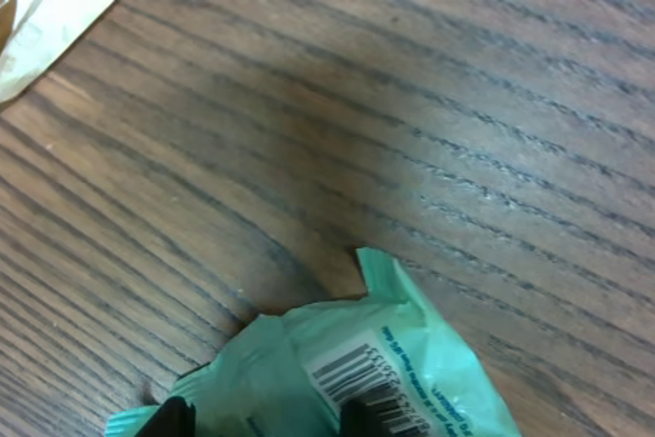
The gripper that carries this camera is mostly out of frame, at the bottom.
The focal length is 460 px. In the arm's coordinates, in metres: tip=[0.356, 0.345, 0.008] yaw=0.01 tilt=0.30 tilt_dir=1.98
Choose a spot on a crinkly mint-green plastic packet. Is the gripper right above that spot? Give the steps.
Crinkly mint-green plastic packet: at (374, 349)
Spot straight below the gripper: (278, 425)
Offset right in the picture ≈ 0.018 m
Offset up in the picture ≈ 0.019 m
Picture right, in the arm's axes = (cos(yaw), sin(yaw)) = (cos(0.01), sin(0.01)) = (1.000, 0.010)
Picture up, in the arm's axes = (-sin(yaw), cos(yaw)) = (-0.010, 1.000)
Move = offset right × picture right + offset up × picture up = 0.018 × (1.000, 0.010) + 0.019 × (-0.010, 1.000) = (0.018, 0.019) m
Goal = tip + move = (0.356, 0.345) + (0.018, 0.019) = (0.374, 0.364) m
Distance to move = √(0.018² + 0.019²) = 0.026 m
Lined up (within 0.02 m)? 0.026 ≥ 0.02, so no
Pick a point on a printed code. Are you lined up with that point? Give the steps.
Printed code: at (351, 373)
Spot straight below the gripper: (278, 425)
Offset right in the picture ≈ 0.014 m
Offset up in the picture ≈ 0.014 m
Picture right, in the arm's axes = (cos(yaw), sin(yaw)) = (cos(0.01), sin(0.01)) = (1.000, 0.010)
Picture up, in the arm's axes = (-sin(yaw), cos(yaw)) = (-0.010, 1.000)
Move = offset right × picture right + offset up × picture up = 0.014 × (1.000, 0.010) + 0.014 × (-0.010, 1.000) = (0.014, 0.014) m
Goal = tip + move = (0.356, 0.345) + (0.014, 0.014) = (0.370, 0.359) m
Distance to move = √(0.014² + 0.014²) = 0.01980 m
Lined up (within 0.02 m)? 0.01980 < 0.02, so yes
